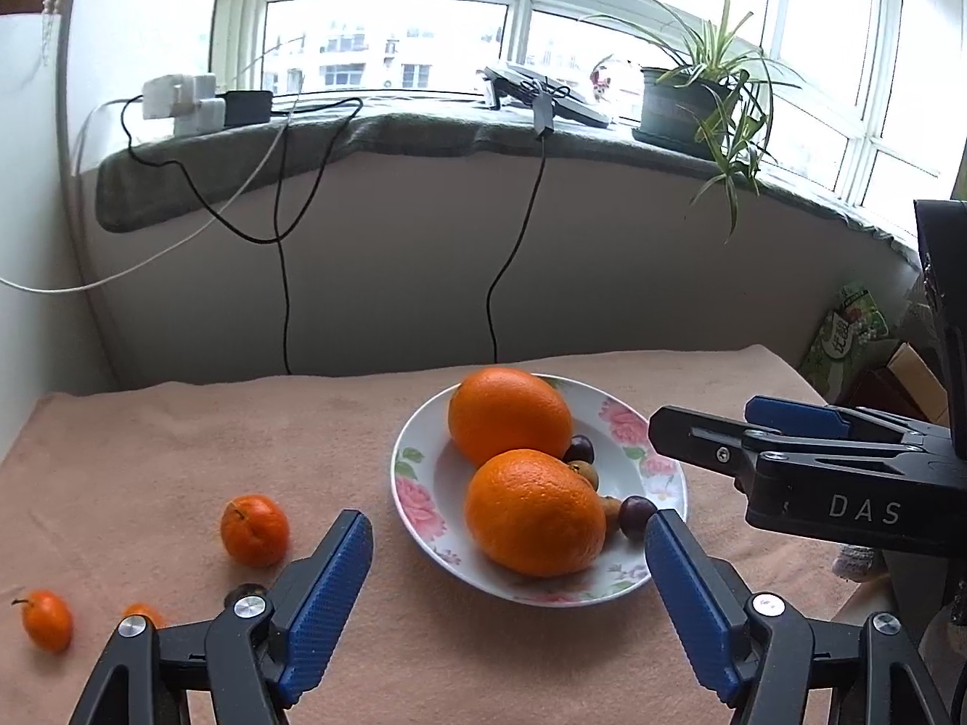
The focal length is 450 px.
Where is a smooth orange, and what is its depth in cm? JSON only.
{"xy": [536, 516], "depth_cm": 19.3}
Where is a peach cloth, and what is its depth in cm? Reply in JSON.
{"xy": [467, 722], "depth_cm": 16.5}
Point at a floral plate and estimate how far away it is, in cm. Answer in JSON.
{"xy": [430, 477], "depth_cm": 26.0}
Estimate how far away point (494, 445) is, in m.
0.252
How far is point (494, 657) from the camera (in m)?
0.195
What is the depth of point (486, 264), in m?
0.470
